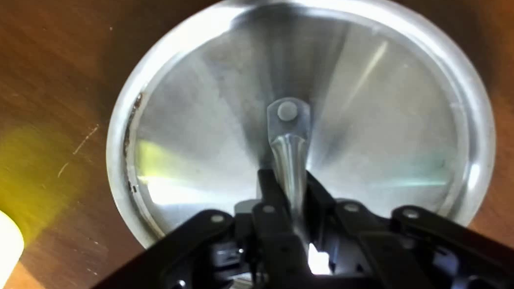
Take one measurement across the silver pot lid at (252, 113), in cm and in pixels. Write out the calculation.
Real size ≈ 17.1 cm
Edge pixels: (110, 123), (487, 97)
Apparent size = √((487 − 110)² + (123 − 97)²) = 378 px
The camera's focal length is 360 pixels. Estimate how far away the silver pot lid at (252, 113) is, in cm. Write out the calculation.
Distance from the camera = focal length × real size / apparent size = 360 × 17.1 / 378 = 16.3 cm
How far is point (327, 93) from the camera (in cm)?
16.7
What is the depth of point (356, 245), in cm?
9.9
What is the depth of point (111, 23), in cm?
16.8
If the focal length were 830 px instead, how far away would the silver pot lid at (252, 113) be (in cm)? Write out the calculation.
Distance from the camera = focal length × real size / apparent size = 830 × 17.1 / 378 = 37.5 cm
